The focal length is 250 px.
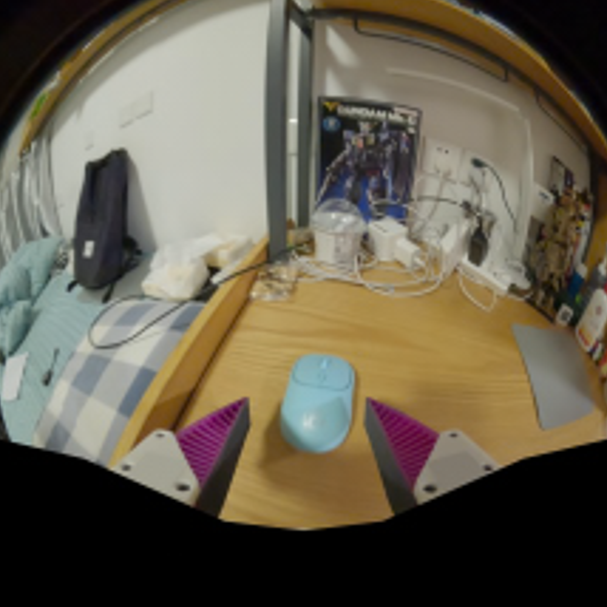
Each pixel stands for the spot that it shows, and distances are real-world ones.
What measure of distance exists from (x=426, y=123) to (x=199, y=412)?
633 millimetres

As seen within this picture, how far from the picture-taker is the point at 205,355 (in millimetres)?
270

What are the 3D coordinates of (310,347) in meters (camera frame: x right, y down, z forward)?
(0.009, 0.053, 0.297)

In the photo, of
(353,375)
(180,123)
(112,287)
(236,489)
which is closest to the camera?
(236,489)

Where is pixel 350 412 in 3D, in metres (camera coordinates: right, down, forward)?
(0.044, 0.102, 0.215)

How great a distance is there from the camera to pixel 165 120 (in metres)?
0.470

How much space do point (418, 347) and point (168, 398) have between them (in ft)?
0.970

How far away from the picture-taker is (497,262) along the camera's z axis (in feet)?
1.455

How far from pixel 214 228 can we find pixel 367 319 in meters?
0.553

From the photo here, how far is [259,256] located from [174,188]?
471 millimetres

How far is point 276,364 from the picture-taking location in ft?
0.911

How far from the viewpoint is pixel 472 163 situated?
0.379 m

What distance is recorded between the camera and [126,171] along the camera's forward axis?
1.877ft

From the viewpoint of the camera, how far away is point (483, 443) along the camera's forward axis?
0.587 ft

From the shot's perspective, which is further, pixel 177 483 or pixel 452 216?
pixel 452 216

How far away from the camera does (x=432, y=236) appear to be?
20.05 inches

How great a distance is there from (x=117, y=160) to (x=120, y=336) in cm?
61.9

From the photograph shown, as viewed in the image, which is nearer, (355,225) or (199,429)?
(199,429)

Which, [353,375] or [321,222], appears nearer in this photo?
[353,375]

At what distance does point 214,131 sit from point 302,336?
56.4 centimetres

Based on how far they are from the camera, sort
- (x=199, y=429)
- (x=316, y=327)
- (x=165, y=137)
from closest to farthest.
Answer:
1. (x=199, y=429)
2. (x=316, y=327)
3. (x=165, y=137)

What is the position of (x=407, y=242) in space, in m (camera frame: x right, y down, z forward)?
(0.188, -0.111, 0.415)

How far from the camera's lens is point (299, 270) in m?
0.409
